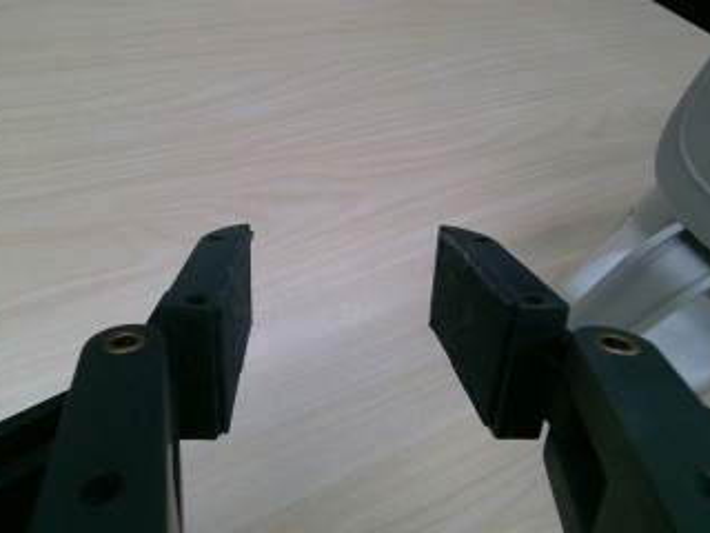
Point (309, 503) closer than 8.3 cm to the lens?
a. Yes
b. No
b.
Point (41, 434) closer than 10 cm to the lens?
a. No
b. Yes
b.
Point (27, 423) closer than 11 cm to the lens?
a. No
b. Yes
b.
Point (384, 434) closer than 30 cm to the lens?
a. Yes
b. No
a.
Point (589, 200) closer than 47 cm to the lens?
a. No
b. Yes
b.
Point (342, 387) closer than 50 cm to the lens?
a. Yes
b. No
a.
